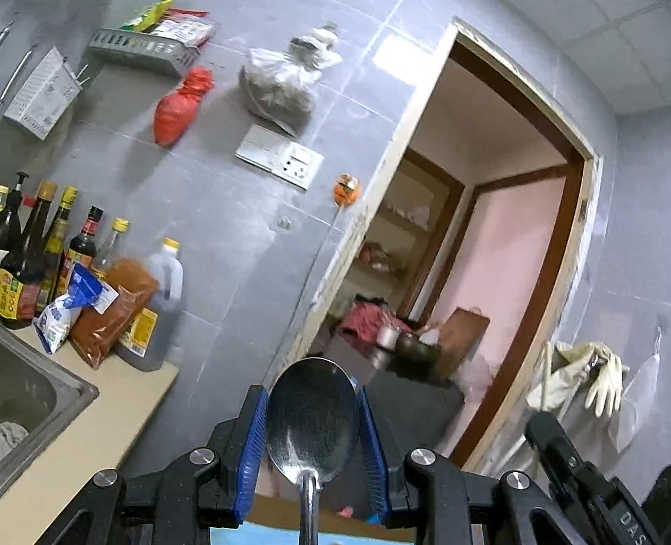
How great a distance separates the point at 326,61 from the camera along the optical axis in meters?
0.61

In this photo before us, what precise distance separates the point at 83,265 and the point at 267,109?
0.49 meters

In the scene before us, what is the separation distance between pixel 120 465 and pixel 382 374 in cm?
97.0

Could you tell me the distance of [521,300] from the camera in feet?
4.17

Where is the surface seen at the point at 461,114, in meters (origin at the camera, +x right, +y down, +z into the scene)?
(0.791, -0.999, 1.760)

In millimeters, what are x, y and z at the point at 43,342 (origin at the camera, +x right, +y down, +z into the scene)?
(-512, 106, 391)

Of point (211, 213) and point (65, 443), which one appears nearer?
point (65, 443)

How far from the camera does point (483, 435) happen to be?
908mm

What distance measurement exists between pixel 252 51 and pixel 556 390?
1.16 metres

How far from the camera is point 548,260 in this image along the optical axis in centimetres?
100.8

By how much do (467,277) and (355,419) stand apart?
1.83 metres

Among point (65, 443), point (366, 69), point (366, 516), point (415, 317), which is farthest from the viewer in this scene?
point (415, 317)

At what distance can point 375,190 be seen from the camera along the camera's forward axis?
735 mm

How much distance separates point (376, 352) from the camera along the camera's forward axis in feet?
5.10

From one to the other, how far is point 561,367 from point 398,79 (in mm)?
985

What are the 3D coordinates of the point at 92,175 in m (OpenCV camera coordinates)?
(-0.545, -0.245, 0.571)

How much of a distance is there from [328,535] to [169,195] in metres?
0.69

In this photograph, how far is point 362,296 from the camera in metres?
2.12

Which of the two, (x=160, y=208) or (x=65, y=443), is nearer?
(x=65, y=443)

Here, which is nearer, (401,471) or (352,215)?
(401,471)

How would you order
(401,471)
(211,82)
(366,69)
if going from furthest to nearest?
(366,69) → (211,82) → (401,471)

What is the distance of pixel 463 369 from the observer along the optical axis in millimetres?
1264

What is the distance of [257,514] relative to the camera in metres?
0.31
